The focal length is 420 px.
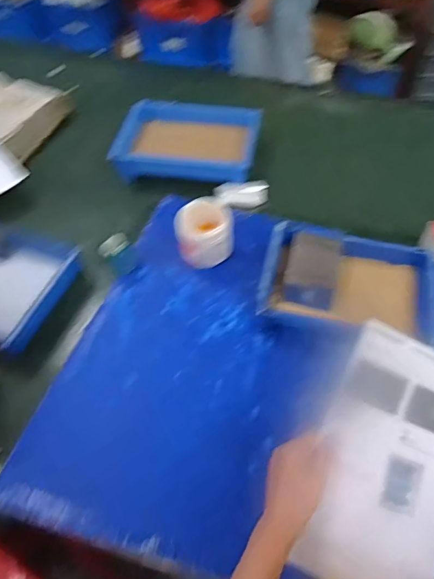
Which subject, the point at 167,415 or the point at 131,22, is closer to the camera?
the point at 167,415

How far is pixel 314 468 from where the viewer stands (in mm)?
503

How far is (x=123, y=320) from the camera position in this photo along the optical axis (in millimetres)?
799

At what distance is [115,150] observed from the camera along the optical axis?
0.99 meters

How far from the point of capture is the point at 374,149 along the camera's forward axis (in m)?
0.97

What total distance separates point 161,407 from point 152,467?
0.09m

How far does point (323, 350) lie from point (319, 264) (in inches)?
6.49

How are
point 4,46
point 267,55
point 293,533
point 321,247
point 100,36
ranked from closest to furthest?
point 293,533 < point 321,247 < point 4,46 < point 267,55 < point 100,36

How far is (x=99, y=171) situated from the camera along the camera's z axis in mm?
1039

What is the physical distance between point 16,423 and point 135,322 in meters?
0.25

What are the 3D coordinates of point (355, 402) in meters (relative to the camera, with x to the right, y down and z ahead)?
(0.176, 0.142, 0.531)

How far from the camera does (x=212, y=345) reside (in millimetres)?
771

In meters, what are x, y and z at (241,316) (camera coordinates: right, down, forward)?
(0.047, 0.049, 0.791)

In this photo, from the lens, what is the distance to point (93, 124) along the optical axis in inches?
44.64

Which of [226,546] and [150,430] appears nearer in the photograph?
[226,546]

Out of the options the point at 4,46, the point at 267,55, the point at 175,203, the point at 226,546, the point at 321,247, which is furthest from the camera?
the point at 267,55

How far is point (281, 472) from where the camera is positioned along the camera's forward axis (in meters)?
0.50

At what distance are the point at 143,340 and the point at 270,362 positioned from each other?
23.1 cm

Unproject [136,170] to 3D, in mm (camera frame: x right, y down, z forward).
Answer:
(-173, -259, 904)

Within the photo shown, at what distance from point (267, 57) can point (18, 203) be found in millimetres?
1132

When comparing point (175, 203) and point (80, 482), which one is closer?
point (80, 482)

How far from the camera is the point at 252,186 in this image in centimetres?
92.4

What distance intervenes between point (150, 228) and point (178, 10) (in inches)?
72.30
